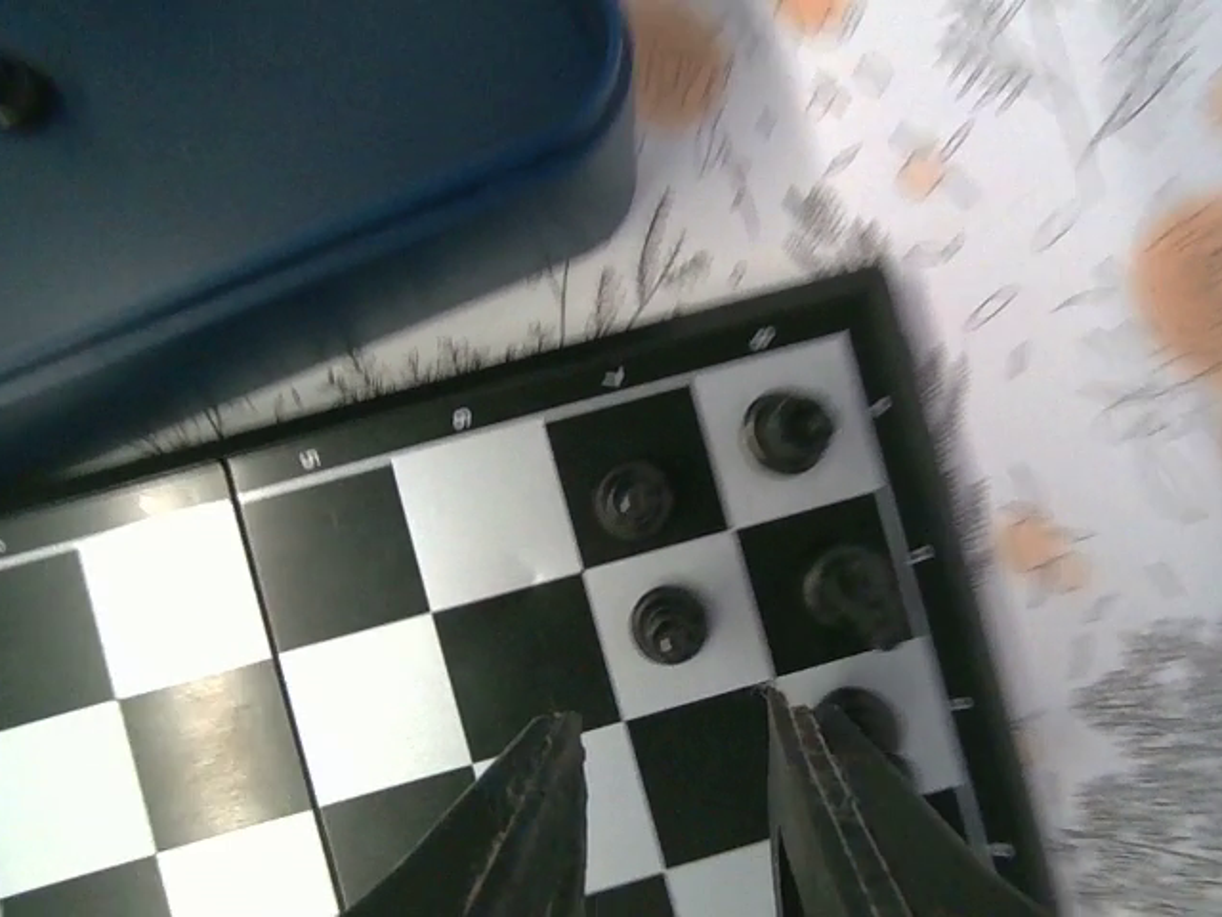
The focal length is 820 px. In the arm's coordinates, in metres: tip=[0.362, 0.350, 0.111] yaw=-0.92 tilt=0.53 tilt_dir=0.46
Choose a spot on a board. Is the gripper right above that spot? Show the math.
Board: at (220, 654)
Spot straight below the gripper: (663, 664)
Gap right in the image ≈ -0.089 m
Gap up in the image ≈ 0.002 m
Image right, in the arm's axes = (cos(yaw), sin(yaw)) = (cos(-0.92), sin(-0.92)) = (0.606, -0.796)
Image up, in the arm's axes = (-sin(yaw), cos(yaw)) = (0.796, 0.606)
Move = gap right × image right + gap up × image up = -0.089 × (0.606, -0.796) + 0.002 × (0.796, 0.606) = (-0.052, 0.072) m
New position = tip + move = (0.362, 0.350) + (-0.052, 0.072) = (0.310, 0.422) m
Distance to move = √((-0.052)² + 0.072²) = 0.089 m
Lined up (within 0.02 m)? 0.089 ≥ 0.02, so no
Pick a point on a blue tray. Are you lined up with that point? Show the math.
Blue tray: at (306, 167)
Spot straight below the gripper: (663, 664)
Gap right in the image ≈ -0.078 m
Gap up in the image ≈ 0.107 m
Image right, in the arm's axes = (cos(yaw), sin(yaw)) = (cos(-0.92), sin(-0.92)) = (0.606, -0.796)
Image up, in the arm's axes = (-sin(yaw), cos(yaw)) = (0.796, 0.606)
Move = gap right × image right + gap up × image up = -0.078 × (0.606, -0.796) + 0.107 × (0.796, 0.606) = (0.038, 0.127) m
New position = tip + move = (0.362, 0.350) + (0.038, 0.127) = (0.400, 0.477) m
Distance to move = √(0.038² + 0.127²) = 0.133 m
Lined up (within 0.02 m)? 0.133 ≥ 0.02, so no
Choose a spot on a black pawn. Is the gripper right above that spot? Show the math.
Black pawn: at (789, 425)
Spot straight below the gripper: (663, 664)
Gap right in the image ≈ 0.024 m
Gap up in the image ≈ 0.047 m
Image right, in the arm's axes = (cos(yaw), sin(yaw)) = (cos(-0.92), sin(-0.92)) = (0.606, -0.796)
Image up, in the arm's axes = (-sin(yaw), cos(yaw)) = (0.796, 0.606)
Move = gap right × image right + gap up × image up = 0.024 × (0.606, -0.796) + 0.047 × (0.796, 0.606) = (0.052, 0.009) m
New position = tip + move = (0.362, 0.350) + (0.052, 0.009) = (0.414, 0.359) m
Distance to move = √(0.052² + 0.009²) = 0.053 m
Lined up (within 0.02 m)? 0.053 ≥ 0.02, so no
